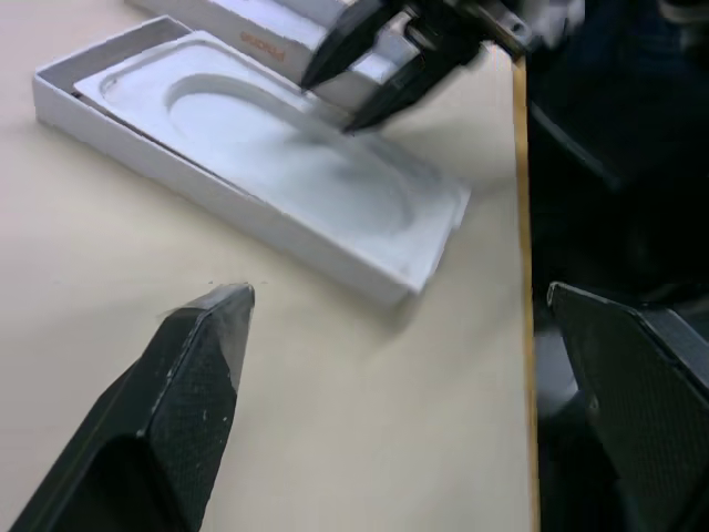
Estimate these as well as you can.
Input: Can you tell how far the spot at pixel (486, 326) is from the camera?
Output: Close to 20 centimeters.
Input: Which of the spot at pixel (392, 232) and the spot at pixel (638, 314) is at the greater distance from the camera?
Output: That would be the spot at pixel (392, 232).
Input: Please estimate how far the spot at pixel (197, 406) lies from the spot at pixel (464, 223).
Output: 20 centimeters or so.
